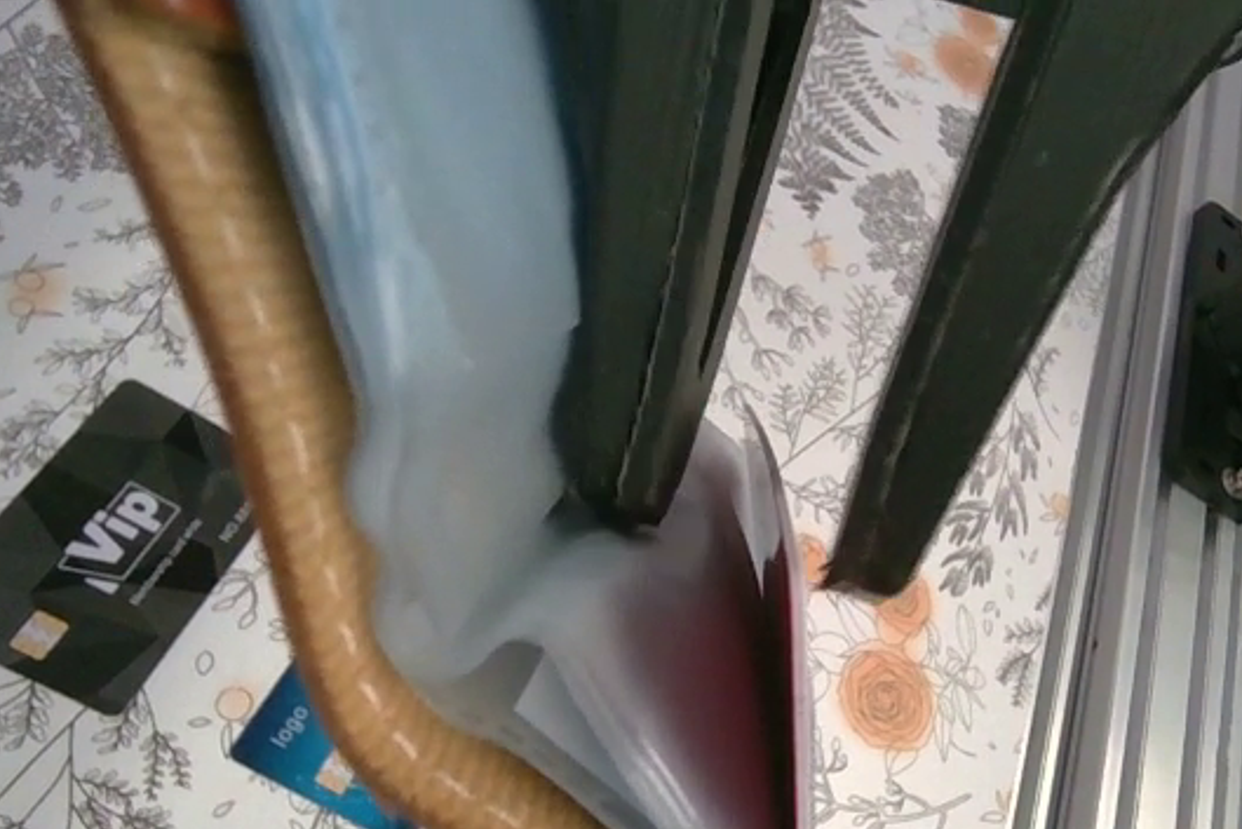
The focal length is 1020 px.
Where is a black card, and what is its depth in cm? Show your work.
Location: (76, 585)
Edge pixels: (26, 489), (180, 628)
Apparent size = √((180 - 26)² + (628 - 489)²) = 207 px
Physical size ≈ 5.4 cm
Distance = focal length · physical size / apparent size = 1020 · 5.4 / 207 = 26.6 cm
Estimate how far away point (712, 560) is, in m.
0.085
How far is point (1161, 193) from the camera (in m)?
0.569
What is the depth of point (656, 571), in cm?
7.8
